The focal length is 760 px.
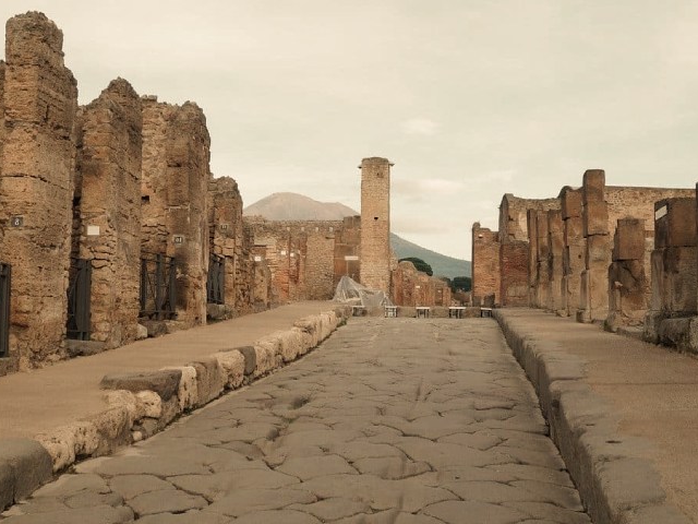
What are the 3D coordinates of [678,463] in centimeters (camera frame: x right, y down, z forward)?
(140, 85, 322)

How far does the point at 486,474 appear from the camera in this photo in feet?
14.1

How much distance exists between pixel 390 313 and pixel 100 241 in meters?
17.3

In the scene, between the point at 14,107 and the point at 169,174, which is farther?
the point at 169,174

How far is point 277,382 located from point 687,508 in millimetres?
5953

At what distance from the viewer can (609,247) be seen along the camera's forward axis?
47.0 feet

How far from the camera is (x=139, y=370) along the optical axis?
6582 mm

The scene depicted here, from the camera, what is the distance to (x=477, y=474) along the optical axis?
14.1ft

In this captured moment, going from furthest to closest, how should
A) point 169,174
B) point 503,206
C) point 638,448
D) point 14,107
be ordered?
point 503,206 → point 169,174 → point 14,107 → point 638,448

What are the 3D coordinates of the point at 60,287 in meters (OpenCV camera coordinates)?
(-3.21, 0.29, 8.40)

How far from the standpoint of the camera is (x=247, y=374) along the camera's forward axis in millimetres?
8124

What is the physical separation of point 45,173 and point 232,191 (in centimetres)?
961

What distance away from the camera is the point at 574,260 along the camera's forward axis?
16355 mm

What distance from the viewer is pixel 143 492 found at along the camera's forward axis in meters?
3.88

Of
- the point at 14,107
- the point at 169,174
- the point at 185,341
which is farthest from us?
the point at 169,174

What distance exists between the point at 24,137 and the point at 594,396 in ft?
20.3

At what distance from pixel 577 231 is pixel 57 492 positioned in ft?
47.7

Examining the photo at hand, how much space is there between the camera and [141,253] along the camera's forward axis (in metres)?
12.9

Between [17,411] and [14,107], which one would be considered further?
[14,107]

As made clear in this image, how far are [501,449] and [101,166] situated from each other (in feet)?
22.4

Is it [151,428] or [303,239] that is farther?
[303,239]

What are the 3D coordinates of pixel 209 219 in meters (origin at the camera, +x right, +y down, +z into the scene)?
(-3.12, -0.94, 16.94)

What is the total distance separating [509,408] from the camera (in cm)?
645
